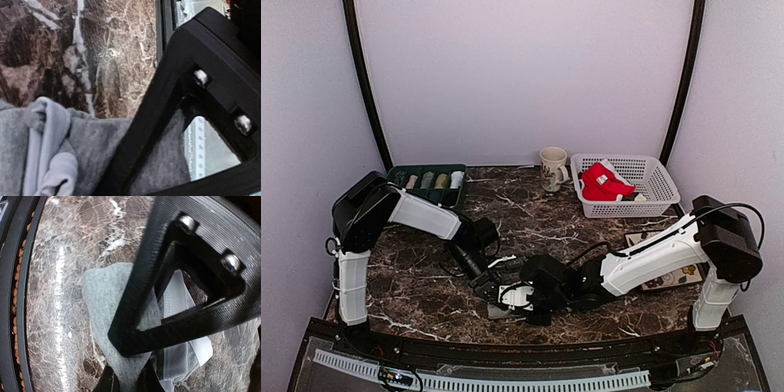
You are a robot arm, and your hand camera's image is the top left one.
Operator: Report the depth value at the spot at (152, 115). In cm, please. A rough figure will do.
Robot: 9 centimetres
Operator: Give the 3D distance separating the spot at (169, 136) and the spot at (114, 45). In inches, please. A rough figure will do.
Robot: 3 inches
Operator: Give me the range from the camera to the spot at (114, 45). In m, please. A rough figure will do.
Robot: 0.16 metres
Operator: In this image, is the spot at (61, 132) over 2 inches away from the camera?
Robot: yes
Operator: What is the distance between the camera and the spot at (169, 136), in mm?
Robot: 92 millimetres
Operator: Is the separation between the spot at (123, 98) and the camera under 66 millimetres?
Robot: no
